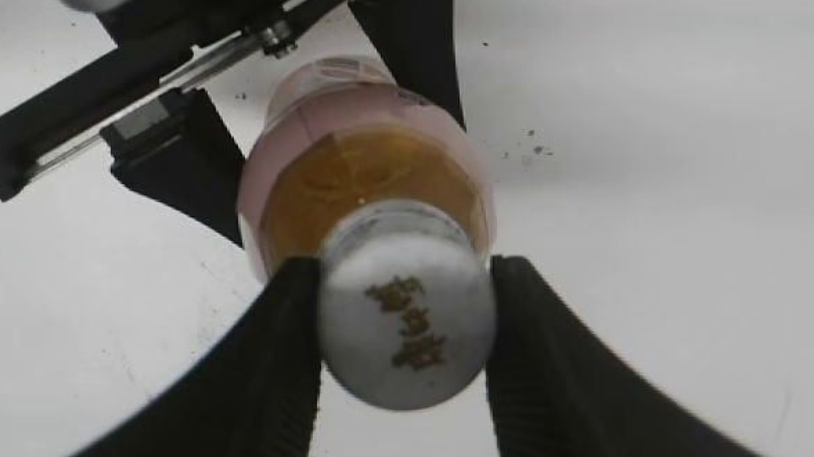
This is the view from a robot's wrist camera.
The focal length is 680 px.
whats the distance gripper tips -> the cap seen at 407,320
[a] 22 millimetres
[b] 12 millimetres

a

